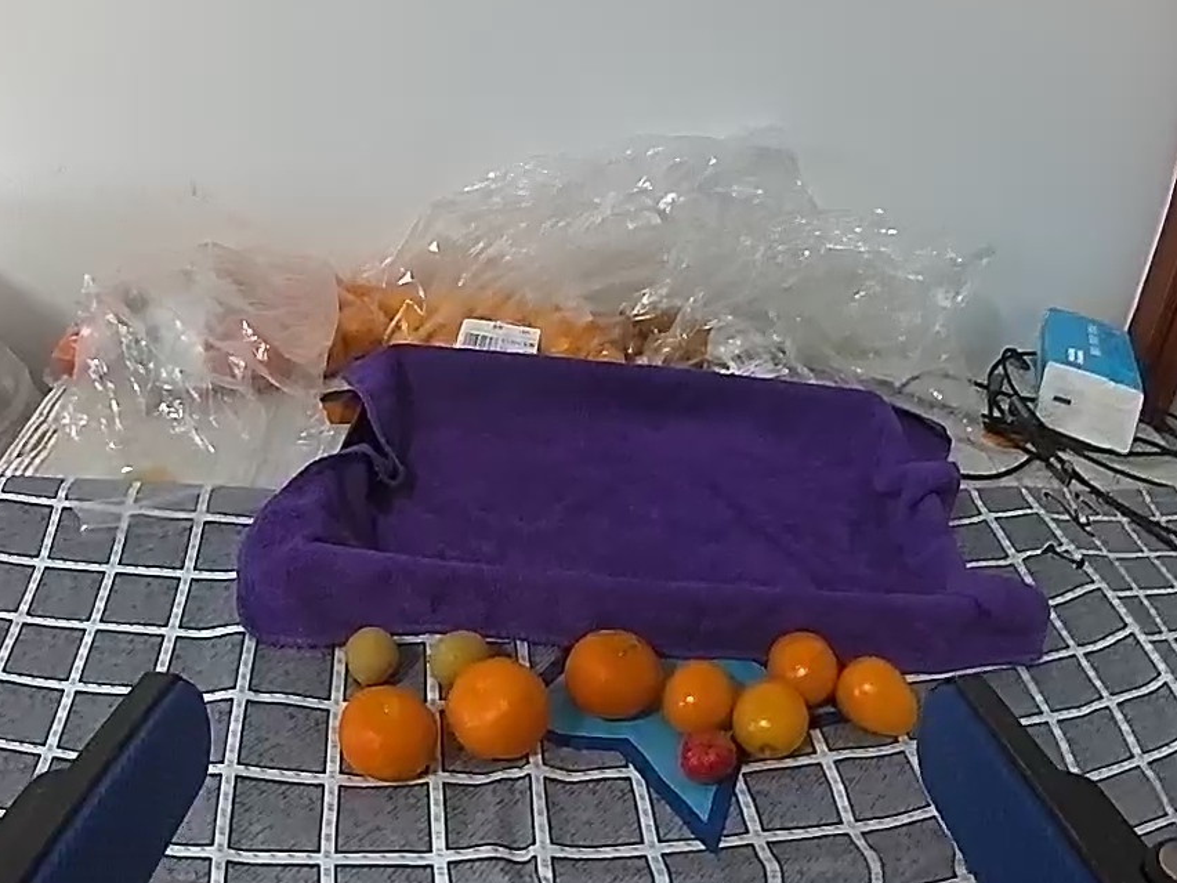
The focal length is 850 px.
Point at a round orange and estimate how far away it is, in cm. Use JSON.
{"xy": [615, 677], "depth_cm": 34.8}
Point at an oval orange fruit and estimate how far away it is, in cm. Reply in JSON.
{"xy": [499, 702], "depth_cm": 32.3}
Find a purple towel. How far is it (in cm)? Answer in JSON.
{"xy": [507, 498], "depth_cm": 47.3}
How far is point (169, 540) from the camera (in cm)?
41.3
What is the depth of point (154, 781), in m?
0.09
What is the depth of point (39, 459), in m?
0.47
